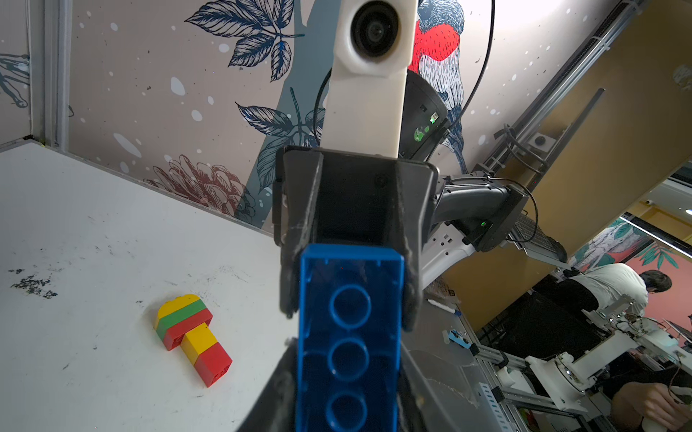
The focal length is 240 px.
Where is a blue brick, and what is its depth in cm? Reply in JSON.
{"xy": [351, 278], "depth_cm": 7.7}
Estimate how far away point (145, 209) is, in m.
0.534
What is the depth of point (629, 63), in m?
0.630
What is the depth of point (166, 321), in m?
0.369
